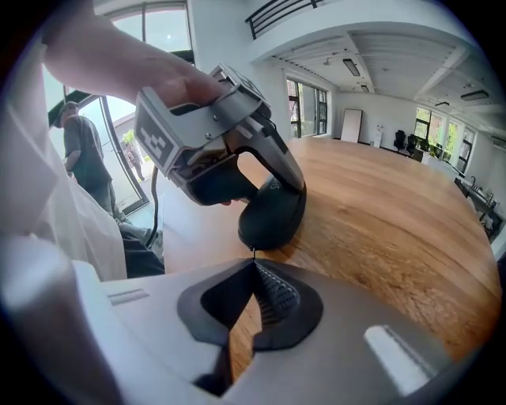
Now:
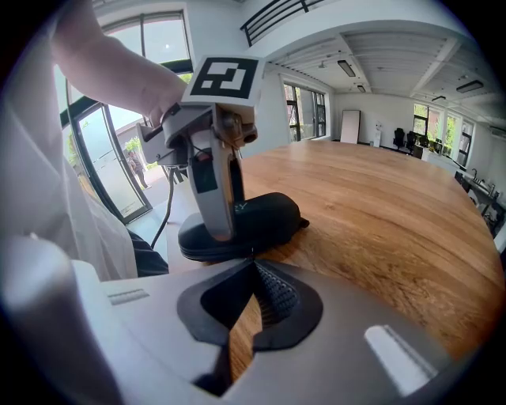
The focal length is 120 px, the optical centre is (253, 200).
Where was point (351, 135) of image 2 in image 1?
[352, 134]
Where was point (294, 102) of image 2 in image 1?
[296, 98]
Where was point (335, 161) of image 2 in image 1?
[341, 160]
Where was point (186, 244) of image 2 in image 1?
moved
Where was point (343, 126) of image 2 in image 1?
[344, 125]
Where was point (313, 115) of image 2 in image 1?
[315, 112]
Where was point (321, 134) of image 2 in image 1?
[322, 132]
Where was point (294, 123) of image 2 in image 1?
[295, 119]
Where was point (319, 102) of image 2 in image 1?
[321, 99]
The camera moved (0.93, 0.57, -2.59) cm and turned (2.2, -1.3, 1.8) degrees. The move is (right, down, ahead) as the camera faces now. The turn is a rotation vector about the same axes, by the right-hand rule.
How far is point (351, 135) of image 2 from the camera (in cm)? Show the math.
Same point in image 1: (352, 134)
Lens distortion: too large to triangulate
Estimated depth ≈ 308.4 cm
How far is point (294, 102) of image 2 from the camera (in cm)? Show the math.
Same point in image 1: (296, 98)
Lens distortion: too large to triangulate
Estimated depth ≈ 285.7 cm
